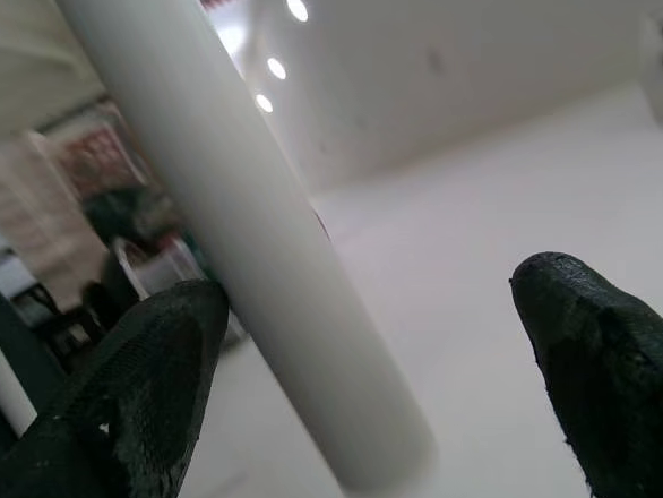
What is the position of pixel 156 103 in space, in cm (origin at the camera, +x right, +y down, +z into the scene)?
(-3.3, -2.8, 8.7)

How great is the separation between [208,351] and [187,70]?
0.05 metres

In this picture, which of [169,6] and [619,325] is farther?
[169,6]

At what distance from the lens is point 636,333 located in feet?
0.21

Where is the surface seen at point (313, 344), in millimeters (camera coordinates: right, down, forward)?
(-4, 20, 96)

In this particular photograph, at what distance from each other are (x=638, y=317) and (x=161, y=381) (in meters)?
0.07

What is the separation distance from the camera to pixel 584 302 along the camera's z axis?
2.90 inches

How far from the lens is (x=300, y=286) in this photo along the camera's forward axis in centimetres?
9.5

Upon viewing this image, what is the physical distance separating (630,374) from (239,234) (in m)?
0.07

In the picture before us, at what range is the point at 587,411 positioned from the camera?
0.235 feet

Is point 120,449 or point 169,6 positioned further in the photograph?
point 169,6

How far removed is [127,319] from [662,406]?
0.08m

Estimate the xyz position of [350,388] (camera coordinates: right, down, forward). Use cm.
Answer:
(0.4, 3.0, 9.8)

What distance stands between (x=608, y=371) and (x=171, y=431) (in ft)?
0.22

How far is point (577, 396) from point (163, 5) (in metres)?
0.10

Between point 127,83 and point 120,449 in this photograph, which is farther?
point 127,83

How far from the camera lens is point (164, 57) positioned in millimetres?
85

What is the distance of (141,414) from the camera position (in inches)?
2.61

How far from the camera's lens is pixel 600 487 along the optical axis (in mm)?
73

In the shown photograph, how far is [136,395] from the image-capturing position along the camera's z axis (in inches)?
2.54

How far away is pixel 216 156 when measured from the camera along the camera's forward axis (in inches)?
3.52
